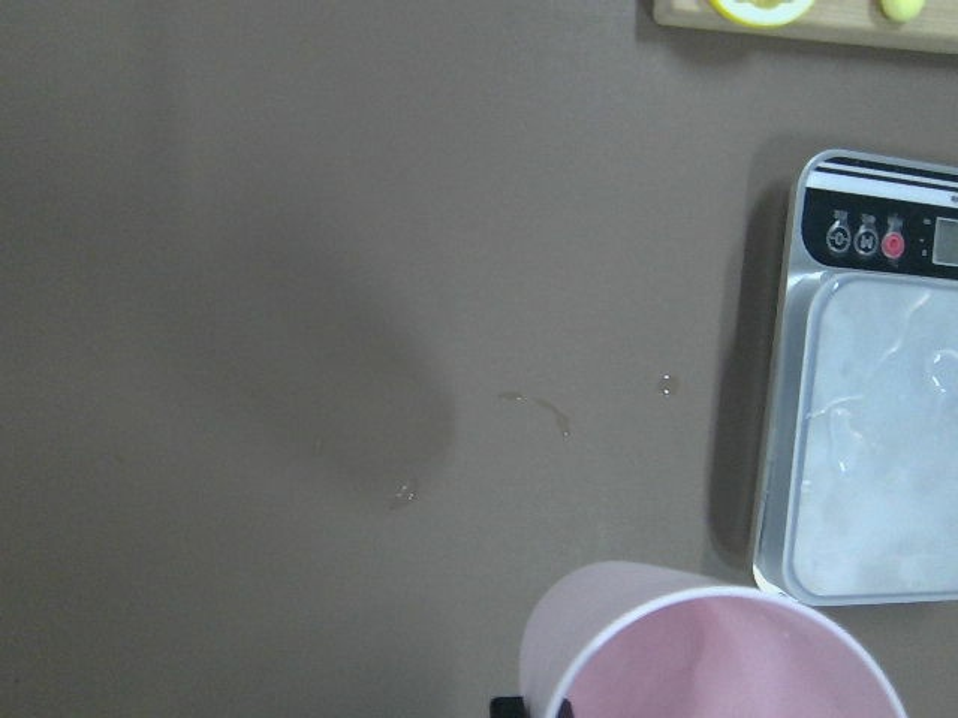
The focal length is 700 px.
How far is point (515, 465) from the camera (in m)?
0.30
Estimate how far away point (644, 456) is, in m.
0.32
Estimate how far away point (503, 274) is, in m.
0.29
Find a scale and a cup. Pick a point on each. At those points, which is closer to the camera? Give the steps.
Scale: pixel (856, 516), depth ~ 30.2 cm
Cup: pixel (786, 669), depth ~ 20.1 cm
Comparison: 20.1 < 30.2
Closer to the camera: cup
